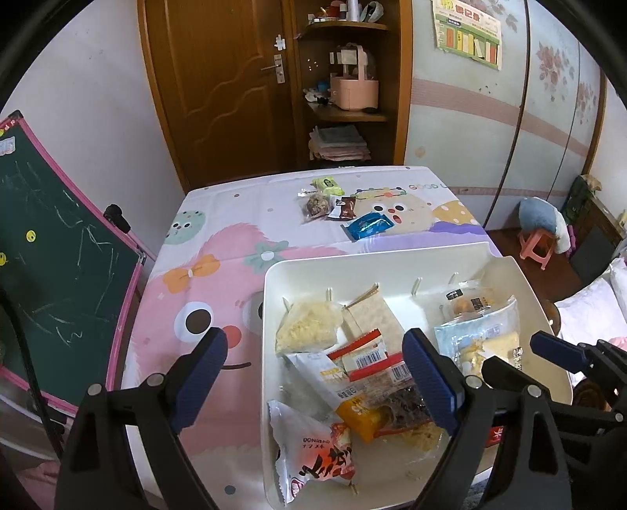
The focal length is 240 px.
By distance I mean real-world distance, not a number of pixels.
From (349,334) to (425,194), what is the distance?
381mm

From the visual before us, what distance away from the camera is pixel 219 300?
13.07 inches

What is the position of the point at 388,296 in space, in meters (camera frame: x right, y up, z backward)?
(0.101, -0.040, -0.306)

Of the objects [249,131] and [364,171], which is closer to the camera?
[364,171]

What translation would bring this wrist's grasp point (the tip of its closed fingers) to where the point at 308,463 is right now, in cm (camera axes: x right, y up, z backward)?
(-0.2, -11.0, -0.3)

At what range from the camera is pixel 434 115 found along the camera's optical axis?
2.527 ft

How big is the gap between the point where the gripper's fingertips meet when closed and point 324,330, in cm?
11.1

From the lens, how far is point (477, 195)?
43.44 inches

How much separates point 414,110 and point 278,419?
1047mm

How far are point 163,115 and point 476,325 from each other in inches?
67.89

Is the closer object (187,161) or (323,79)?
(323,79)

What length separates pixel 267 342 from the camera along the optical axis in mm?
203

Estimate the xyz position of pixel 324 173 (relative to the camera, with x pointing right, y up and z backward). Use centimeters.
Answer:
(3.0, 22.4, -55.7)

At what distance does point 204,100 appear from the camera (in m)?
1.092

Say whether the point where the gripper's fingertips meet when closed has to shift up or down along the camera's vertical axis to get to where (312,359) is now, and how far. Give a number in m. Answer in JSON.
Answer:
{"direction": "down", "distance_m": 0.059}

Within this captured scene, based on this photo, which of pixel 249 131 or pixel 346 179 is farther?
pixel 249 131

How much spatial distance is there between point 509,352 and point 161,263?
0.551m

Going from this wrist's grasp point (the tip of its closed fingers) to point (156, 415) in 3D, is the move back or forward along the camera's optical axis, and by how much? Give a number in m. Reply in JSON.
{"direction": "back", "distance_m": 0.078}

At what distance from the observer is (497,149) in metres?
0.879

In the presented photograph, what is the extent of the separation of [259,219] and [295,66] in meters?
1.183

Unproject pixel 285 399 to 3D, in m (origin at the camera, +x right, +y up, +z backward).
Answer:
(-0.027, -0.141, -0.224)

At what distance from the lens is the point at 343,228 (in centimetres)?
41.7

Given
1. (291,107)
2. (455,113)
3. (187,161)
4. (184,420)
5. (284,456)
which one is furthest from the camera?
(187,161)

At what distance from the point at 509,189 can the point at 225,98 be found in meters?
1.825

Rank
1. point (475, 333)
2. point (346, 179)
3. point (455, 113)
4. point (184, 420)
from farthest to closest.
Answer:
point (455, 113)
point (346, 179)
point (475, 333)
point (184, 420)

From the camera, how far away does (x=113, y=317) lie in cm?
43.6

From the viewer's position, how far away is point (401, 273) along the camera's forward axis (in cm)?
27.9
